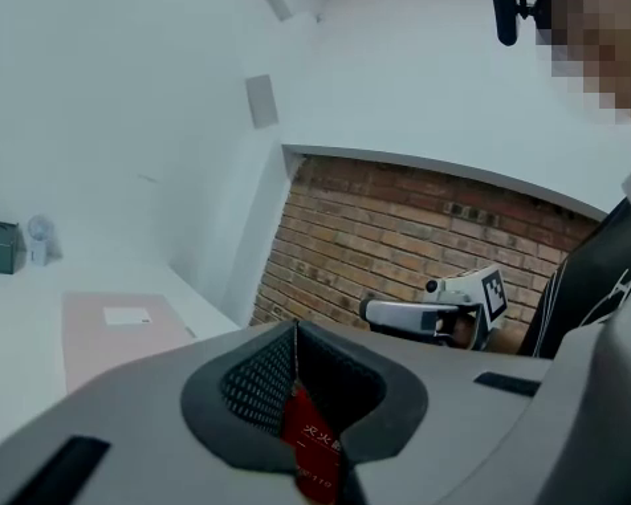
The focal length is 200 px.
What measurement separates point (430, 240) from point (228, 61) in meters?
1.057

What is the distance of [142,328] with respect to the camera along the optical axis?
314 mm

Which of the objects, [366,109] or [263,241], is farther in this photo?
[263,241]

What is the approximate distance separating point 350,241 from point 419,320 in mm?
624

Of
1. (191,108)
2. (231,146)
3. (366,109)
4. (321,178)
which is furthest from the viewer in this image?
(321,178)

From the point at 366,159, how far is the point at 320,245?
401 millimetres

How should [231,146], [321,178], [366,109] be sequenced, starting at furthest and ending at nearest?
[321,178] → [231,146] → [366,109]

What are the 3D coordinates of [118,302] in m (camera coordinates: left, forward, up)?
(0.443, 0.333, -0.135)

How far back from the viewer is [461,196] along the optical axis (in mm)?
646

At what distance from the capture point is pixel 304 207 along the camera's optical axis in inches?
35.13

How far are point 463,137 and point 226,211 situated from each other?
0.955m

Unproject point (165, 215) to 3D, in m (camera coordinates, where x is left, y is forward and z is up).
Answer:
(0.538, 0.590, 0.121)

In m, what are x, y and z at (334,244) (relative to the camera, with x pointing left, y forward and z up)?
(-0.080, 0.828, 0.032)

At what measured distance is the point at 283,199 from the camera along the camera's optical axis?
92.3cm

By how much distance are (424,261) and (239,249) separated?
2.348 feet

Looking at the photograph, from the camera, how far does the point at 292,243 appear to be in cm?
90.2

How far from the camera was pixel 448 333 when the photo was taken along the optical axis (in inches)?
7.63

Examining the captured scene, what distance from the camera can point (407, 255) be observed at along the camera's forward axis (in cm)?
71.9

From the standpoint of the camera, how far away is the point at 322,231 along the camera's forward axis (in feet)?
2.793

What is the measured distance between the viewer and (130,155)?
40.9 centimetres

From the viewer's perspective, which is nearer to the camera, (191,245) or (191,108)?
(191,108)

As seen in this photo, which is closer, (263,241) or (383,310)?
(383,310)

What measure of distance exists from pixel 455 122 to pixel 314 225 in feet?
2.203
